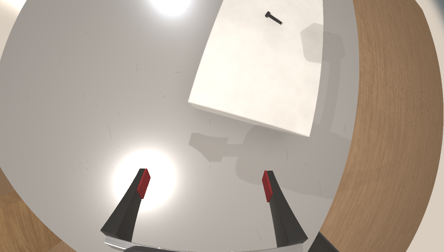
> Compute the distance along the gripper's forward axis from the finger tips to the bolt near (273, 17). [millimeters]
about 80 millimeters
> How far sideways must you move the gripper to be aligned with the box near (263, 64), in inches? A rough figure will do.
right: 2 inches
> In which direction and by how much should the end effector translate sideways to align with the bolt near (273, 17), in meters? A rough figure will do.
right: 0.07 meters
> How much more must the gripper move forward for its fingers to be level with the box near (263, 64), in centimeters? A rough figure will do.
about 6 centimeters
